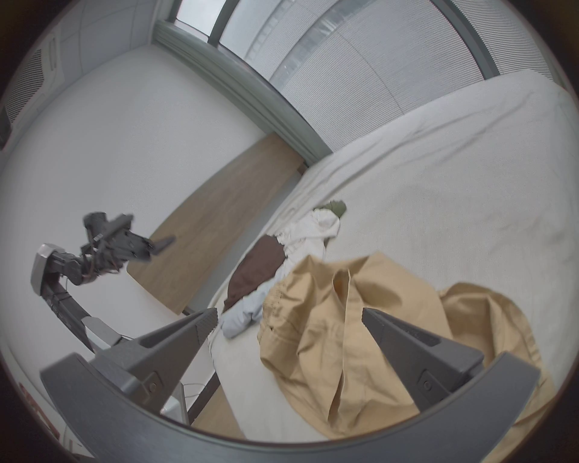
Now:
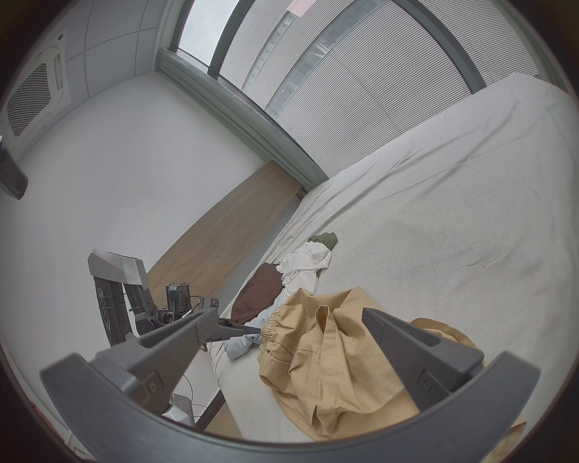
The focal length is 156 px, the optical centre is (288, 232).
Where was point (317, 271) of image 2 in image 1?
[325, 240]
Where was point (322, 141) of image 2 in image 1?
[327, 113]
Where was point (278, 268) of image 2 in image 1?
[279, 239]
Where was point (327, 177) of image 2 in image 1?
[330, 151]
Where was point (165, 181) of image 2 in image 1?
[160, 152]
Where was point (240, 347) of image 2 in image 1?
[237, 325]
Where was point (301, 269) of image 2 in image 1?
[306, 237]
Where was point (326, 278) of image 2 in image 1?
[335, 248]
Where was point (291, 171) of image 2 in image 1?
[293, 144]
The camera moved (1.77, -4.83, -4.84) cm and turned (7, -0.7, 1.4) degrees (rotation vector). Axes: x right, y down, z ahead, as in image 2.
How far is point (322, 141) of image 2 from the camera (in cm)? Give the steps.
Match in image 1: (327, 113)
Lens distortion: too large to triangulate
Estimated depth ≈ 118.0 cm
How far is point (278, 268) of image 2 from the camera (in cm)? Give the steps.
Match in image 1: (279, 239)
Lens distortion: small
Corrected for the turn = (279, 239) rotated by (-7, 0.7, -1.4) degrees = (281, 258)
Shift in y = 258 - 268 = -10 px
Pixels from centre = 258 - 232 = 26 px
Depth = (focal length · move down - pixels from centre · move ahead) / shift = (156 · (-4.83) - 26 · (-4.84)) / (-10) = (-753.48 - (-125.84)) / (-10) = -627.64 / (-10) = 62.8 cm
